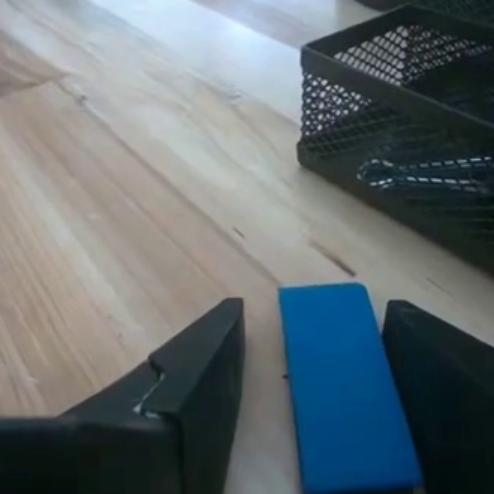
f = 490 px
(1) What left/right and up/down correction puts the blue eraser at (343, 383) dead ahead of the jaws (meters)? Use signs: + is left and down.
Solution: (-0.004, 0.003)
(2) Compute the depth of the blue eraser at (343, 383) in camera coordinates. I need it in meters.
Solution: 0.093
